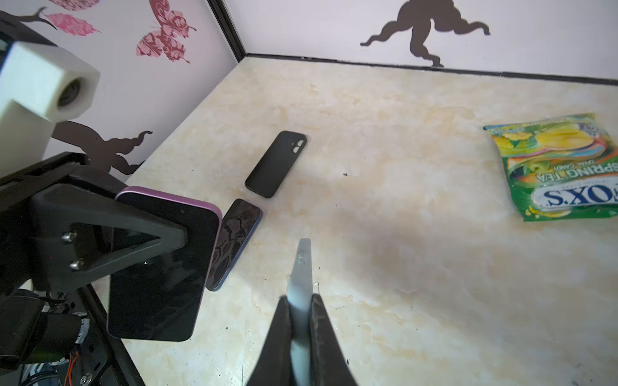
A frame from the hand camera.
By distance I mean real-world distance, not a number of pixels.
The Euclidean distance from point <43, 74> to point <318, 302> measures sixteen centimetres.
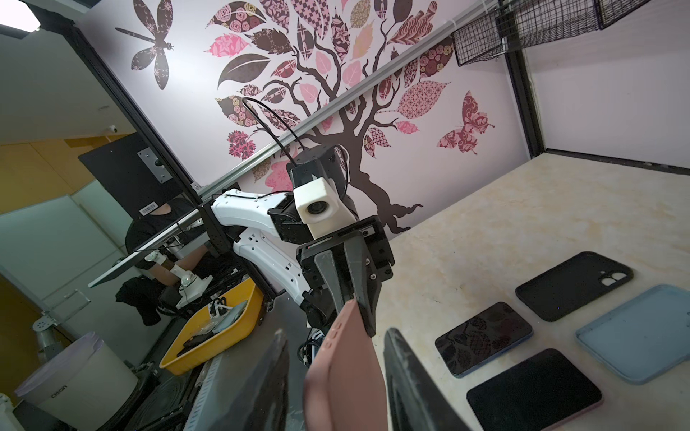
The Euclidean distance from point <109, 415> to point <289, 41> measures one hundred fifty-four centimetres.
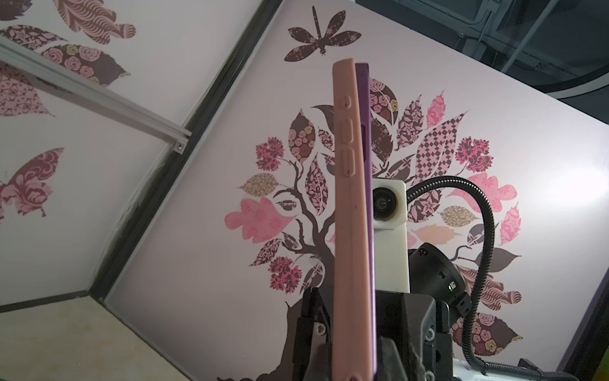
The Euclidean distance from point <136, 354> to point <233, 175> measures forty-two centimetres.
